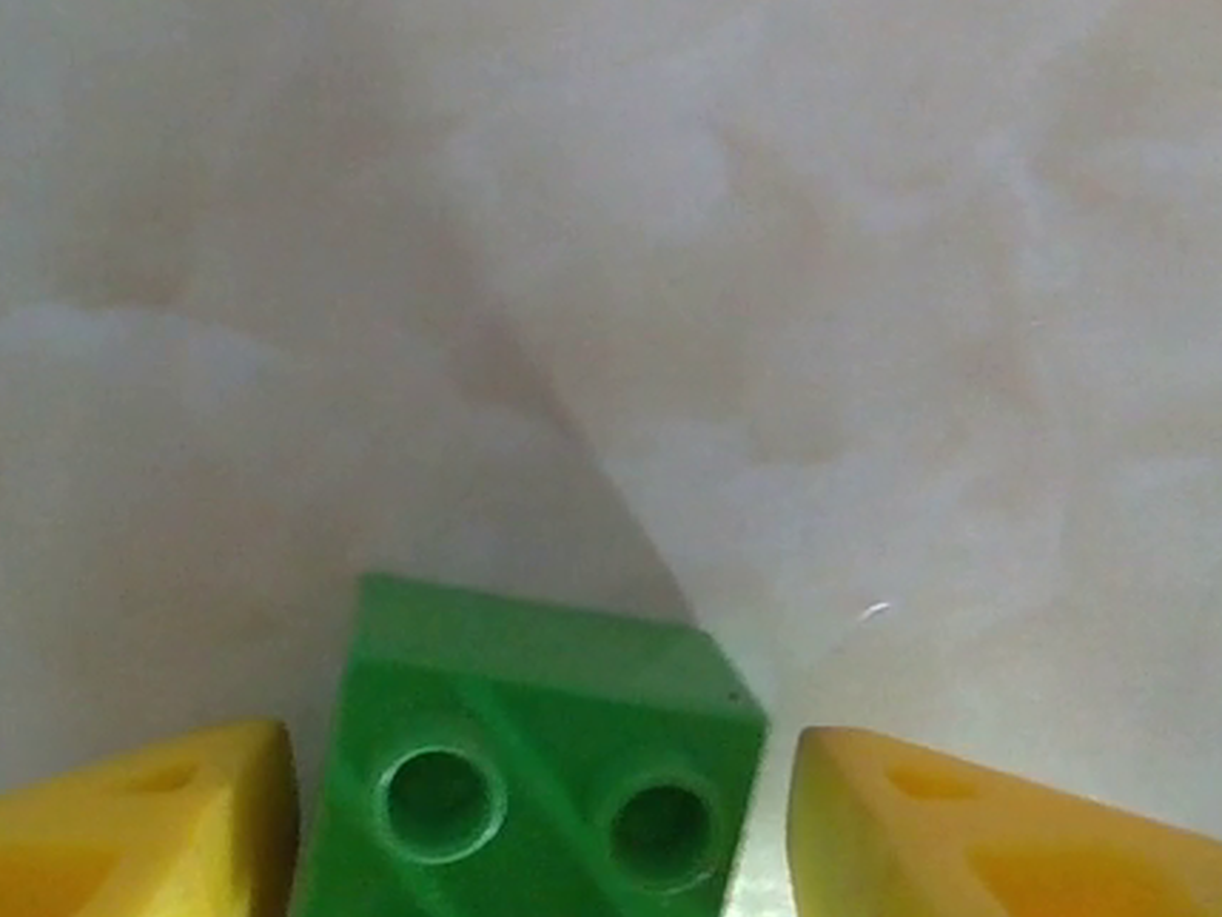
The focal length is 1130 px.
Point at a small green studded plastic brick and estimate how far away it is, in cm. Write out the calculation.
Position in the image: (497, 875)
Edge pixels: (320, 801), (725, 887)
Apparent size = √((725 − 320)² + (887 − 801)²) = 414 px
Real size ≈ 2.9 cm
Distance from the camera = focal length × real size ÷ apparent size = 1130 × 2.9 ÷ 414 = 7.9 cm
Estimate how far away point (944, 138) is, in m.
0.097
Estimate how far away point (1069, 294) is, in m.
0.100
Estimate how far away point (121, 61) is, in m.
0.090
